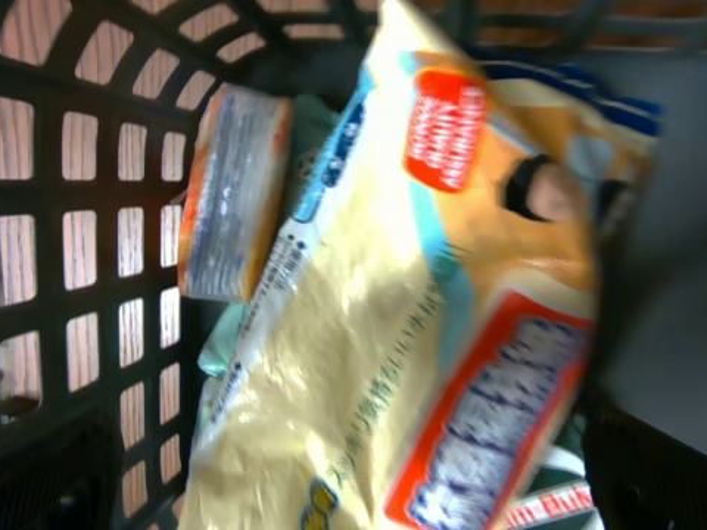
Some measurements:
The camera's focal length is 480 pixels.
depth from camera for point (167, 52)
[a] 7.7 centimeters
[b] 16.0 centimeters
[b]
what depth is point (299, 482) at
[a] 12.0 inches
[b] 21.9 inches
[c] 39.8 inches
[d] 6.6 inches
[d]
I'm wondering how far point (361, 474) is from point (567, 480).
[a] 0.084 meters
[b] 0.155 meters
[a]
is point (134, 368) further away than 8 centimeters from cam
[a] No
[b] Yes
[b]
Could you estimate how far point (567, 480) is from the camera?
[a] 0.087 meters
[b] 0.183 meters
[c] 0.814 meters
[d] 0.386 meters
[b]
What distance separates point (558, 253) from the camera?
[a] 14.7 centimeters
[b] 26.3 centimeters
[a]
